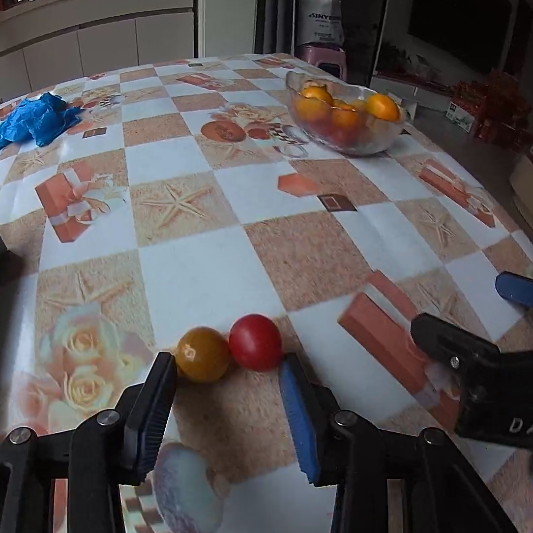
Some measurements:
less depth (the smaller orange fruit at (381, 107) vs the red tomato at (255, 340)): the red tomato
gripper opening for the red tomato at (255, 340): 2.0 centimetres
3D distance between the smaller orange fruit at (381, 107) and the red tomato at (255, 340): 26.4 centimetres
